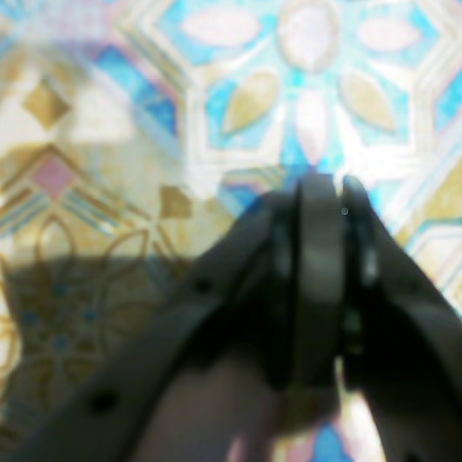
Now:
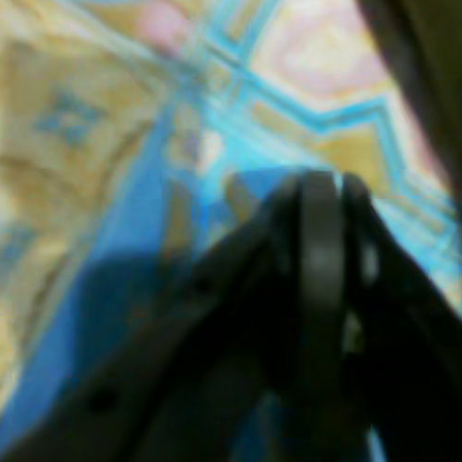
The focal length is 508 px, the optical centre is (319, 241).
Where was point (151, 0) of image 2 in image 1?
out of view
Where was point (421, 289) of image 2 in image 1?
on the gripper
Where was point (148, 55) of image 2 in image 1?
out of view
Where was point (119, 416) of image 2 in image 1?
on the gripper
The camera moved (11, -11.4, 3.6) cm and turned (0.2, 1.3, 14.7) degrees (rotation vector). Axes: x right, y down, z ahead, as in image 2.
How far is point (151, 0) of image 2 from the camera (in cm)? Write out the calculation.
In image 1: out of view, so can't triangulate
Depth ~ 11.3 cm
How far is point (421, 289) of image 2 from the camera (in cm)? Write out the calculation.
In image 1: it moves with the camera, so can't triangulate
Depth ~ 8.3 cm
